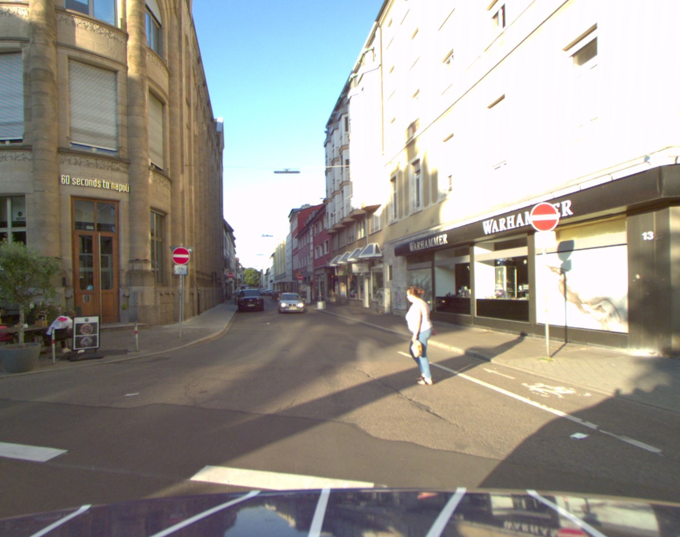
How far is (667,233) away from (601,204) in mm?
1290

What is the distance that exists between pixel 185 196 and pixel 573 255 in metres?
17.8

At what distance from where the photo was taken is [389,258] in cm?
2352

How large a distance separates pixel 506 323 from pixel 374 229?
14805 millimetres

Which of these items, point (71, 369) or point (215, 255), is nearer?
point (71, 369)

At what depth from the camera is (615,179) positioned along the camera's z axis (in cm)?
798

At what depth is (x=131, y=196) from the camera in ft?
54.9

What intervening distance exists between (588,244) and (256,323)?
15084 millimetres

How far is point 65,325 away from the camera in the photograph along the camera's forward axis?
33.7 ft

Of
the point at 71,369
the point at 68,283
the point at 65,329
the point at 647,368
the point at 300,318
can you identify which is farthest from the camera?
the point at 300,318

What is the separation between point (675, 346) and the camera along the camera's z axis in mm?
7795

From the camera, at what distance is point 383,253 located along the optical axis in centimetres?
2464

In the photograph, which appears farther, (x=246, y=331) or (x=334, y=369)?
(x=246, y=331)

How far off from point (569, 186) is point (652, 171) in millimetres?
2158

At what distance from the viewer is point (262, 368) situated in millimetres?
8787

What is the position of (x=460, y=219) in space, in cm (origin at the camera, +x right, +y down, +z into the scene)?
(453, -181, 1549)

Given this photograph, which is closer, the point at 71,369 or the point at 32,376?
the point at 32,376

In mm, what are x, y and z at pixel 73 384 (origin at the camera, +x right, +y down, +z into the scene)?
(-5312, 2308, 7632)

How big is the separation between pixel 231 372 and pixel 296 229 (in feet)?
203

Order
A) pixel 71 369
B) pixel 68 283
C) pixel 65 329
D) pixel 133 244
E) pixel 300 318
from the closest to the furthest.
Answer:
pixel 71 369
pixel 65 329
pixel 68 283
pixel 133 244
pixel 300 318

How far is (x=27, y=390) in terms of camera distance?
7174 mm

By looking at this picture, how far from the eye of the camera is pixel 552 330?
35.4 feet

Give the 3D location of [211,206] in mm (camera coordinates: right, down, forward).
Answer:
(-12261, -5763, 37569)
